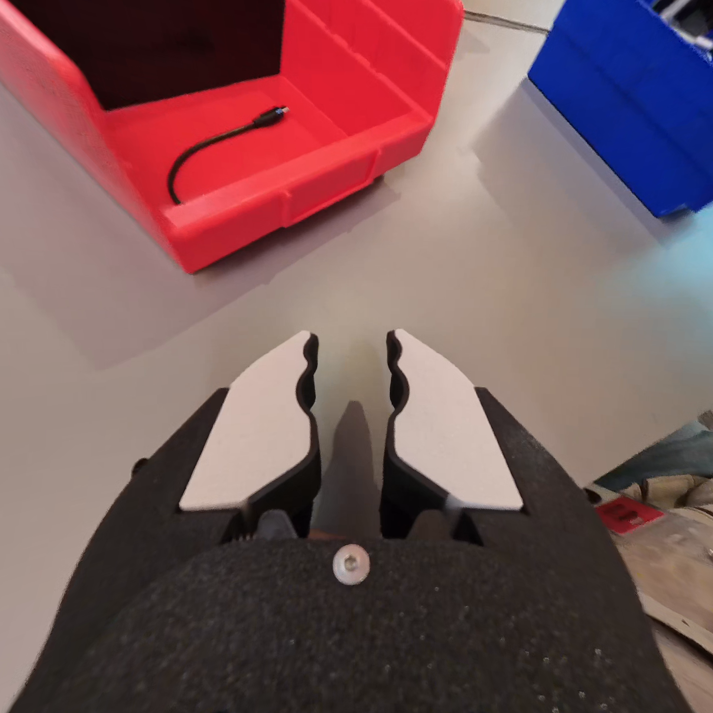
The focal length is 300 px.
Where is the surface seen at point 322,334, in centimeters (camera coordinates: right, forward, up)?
(-2.1, 18.5, 1.4)

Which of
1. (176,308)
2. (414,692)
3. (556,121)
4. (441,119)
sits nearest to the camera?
(414,692)

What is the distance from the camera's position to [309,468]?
70 mm

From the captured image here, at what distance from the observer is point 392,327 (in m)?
0.201

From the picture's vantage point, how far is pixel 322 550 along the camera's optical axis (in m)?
0.051

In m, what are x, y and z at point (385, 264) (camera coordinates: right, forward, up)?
(0.021, 0.219, 0.067)

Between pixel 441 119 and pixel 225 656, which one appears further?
pixel 441 119

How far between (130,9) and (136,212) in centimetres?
12.8

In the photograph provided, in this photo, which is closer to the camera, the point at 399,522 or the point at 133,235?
the point at 399,522

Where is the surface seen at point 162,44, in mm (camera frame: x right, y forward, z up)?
(-126, 195, 203)

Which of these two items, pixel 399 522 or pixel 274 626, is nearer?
pixel 274 626

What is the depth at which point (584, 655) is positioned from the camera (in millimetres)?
40

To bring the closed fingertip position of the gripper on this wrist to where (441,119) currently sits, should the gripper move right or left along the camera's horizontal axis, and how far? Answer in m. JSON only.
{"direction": "right", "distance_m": 0.091}

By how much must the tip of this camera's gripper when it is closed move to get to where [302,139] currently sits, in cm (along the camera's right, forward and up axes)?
(-4.3, 10.0, 16.6)

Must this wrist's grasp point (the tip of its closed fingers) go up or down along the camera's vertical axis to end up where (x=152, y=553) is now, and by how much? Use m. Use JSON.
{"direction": "down", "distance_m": 0.045}

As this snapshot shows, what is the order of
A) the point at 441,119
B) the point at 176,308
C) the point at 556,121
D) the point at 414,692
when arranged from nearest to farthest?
the point at 414,692 < the point at 176,308 < the point at 441,119 < the point at 556,121

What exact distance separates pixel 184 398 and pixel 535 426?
8.42 inches

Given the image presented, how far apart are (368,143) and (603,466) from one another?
0.851 ft

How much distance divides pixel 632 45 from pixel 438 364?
0.473m

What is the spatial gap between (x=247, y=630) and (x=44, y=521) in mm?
139

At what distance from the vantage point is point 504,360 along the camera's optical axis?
21.4 centimetres

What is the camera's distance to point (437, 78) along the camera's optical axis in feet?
0.647

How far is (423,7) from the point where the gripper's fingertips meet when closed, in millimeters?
209

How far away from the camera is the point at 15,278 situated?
0.152 m

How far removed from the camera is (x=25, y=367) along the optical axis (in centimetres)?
13.9

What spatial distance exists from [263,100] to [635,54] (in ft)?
1.288

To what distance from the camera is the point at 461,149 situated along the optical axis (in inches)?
11.96
